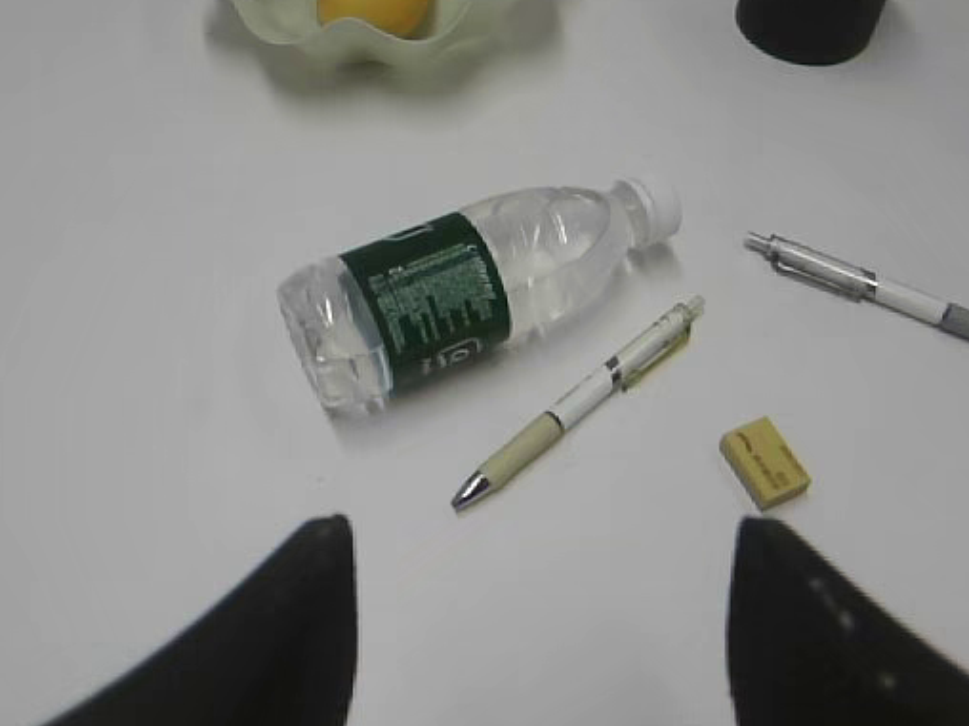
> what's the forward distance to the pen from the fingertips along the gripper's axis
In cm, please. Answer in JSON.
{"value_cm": 25.3}
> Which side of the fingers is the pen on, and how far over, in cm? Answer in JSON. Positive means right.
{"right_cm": 2.1}
